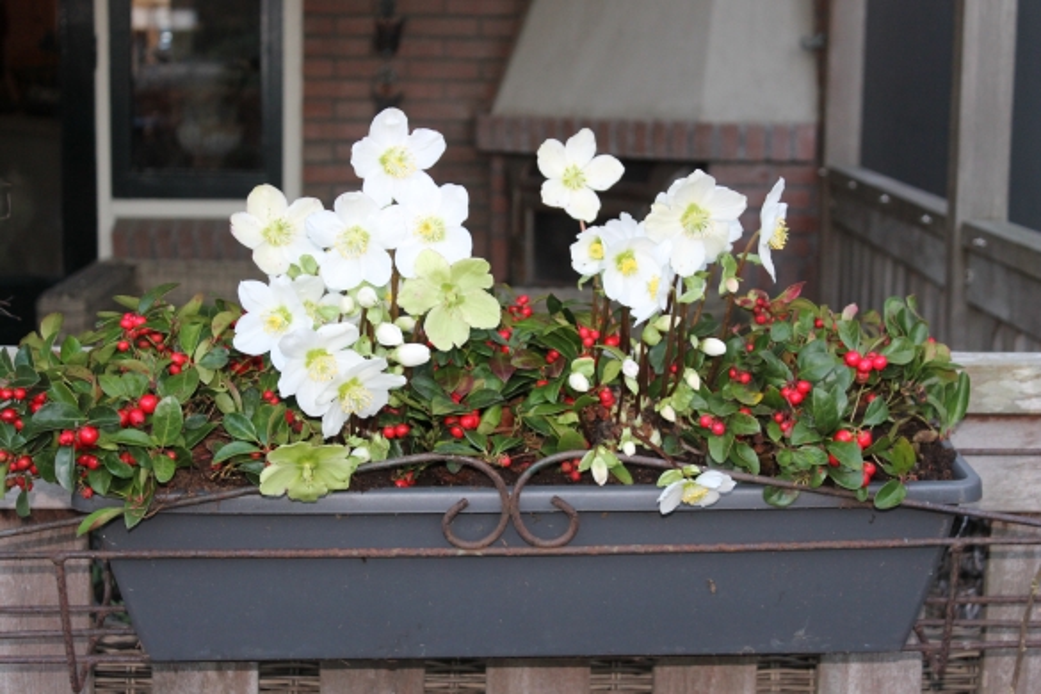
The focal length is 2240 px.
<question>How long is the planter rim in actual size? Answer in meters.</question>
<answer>about 0.58 m</answer>
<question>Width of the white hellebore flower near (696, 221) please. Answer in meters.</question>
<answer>about 0.06 m</answer>
